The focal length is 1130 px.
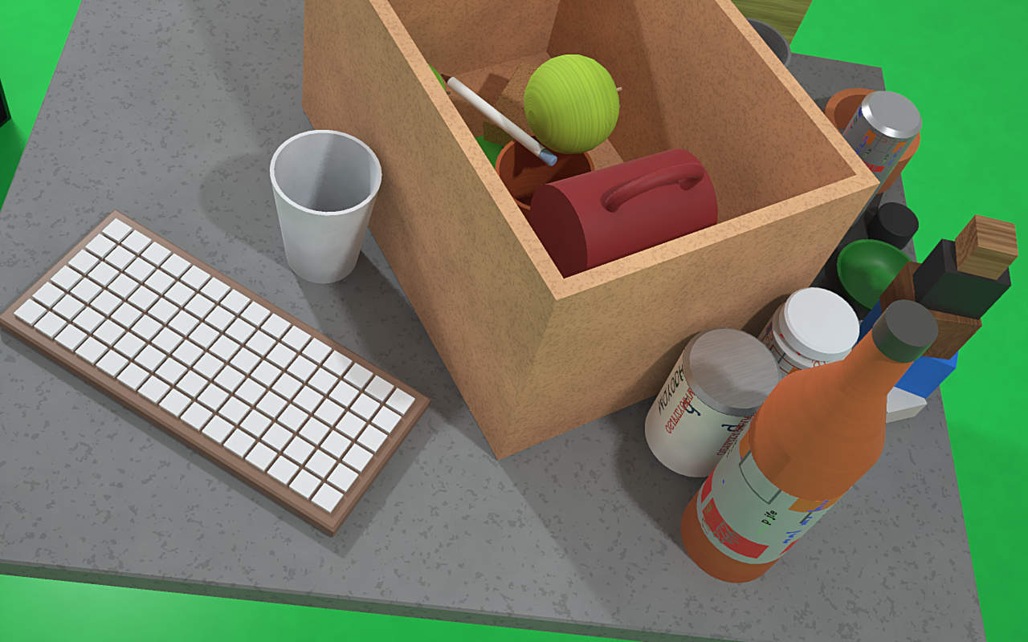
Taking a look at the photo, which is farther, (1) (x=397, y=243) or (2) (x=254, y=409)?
(1) (x=397, y=243)

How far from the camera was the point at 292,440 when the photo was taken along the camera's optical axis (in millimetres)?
820

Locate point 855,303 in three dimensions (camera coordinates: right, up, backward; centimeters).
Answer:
(30.3, 1.5, -100.3)

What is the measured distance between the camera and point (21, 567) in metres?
0.763

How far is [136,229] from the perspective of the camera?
89.9 cm

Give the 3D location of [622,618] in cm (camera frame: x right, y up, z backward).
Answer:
(7.8, -21.3, -80.9)

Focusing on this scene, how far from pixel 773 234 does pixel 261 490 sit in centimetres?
40.0

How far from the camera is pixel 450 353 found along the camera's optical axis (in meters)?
0.874

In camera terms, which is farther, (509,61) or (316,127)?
(509,61)

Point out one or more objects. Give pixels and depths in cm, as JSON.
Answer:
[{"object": "cup", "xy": [324, 186], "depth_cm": 90.9}, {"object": "pen", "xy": [500, 120], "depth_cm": 86.7}]

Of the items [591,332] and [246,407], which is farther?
[246,407]

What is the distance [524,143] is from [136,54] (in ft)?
1.291

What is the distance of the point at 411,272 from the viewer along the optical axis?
0.893 meters

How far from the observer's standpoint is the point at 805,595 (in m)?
0.843

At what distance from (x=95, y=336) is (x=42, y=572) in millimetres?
175

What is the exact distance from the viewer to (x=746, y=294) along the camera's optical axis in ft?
2.710

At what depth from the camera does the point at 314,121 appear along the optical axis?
3.260 feet

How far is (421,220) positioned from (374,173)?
0.060 m
